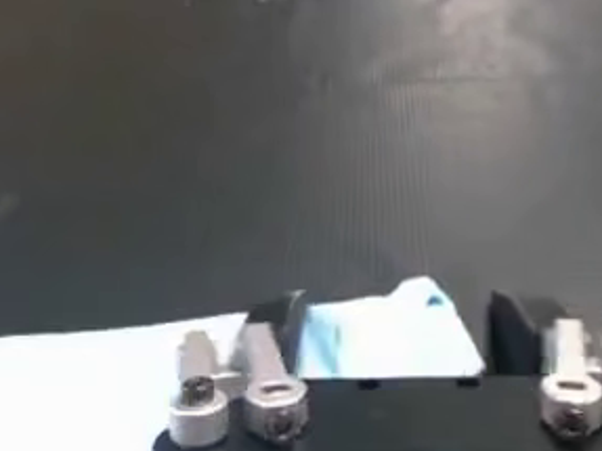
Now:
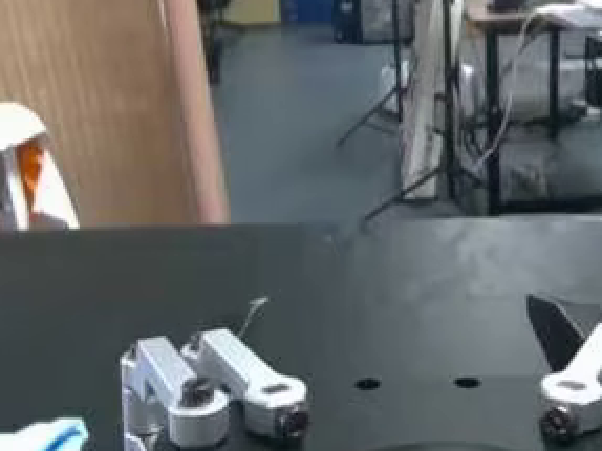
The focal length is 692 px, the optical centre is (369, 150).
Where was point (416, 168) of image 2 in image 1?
out of view
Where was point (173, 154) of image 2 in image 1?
out of view
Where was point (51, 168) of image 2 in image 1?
out of view
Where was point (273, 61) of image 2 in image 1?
out of view
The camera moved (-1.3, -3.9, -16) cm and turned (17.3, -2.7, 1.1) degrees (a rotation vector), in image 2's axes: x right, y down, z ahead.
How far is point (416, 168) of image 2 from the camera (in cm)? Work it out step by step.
In image 1: out of view, so can't triangulate
Depth ≈ 268.2 cm
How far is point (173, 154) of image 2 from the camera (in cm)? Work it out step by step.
In image 1: out of view, so can't triangulate
Depth ≈ 207.1 cm
